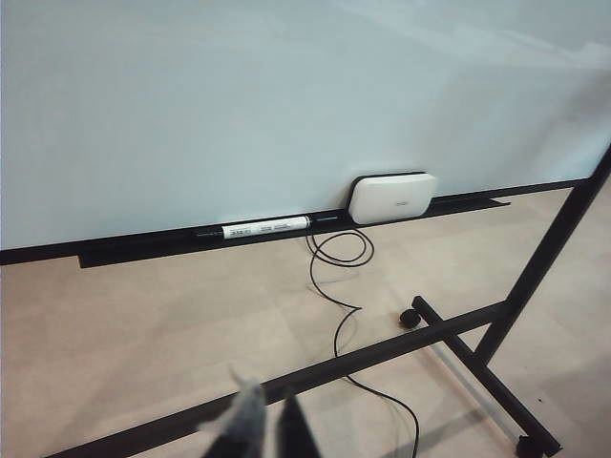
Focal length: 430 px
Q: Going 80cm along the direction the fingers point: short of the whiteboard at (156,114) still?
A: no
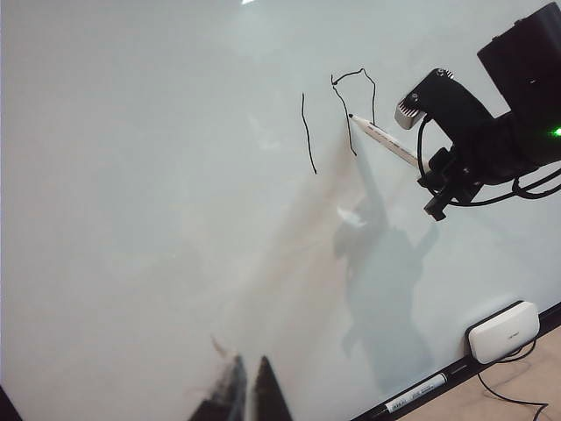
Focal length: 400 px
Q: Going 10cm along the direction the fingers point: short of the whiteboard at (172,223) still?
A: yes
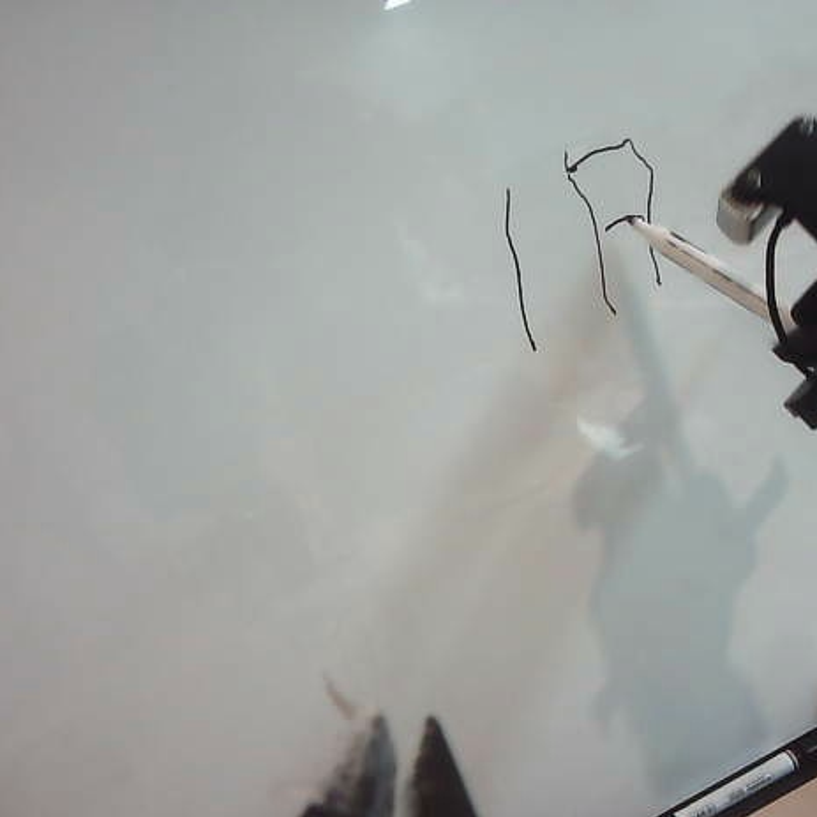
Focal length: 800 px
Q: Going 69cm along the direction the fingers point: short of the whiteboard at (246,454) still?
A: no
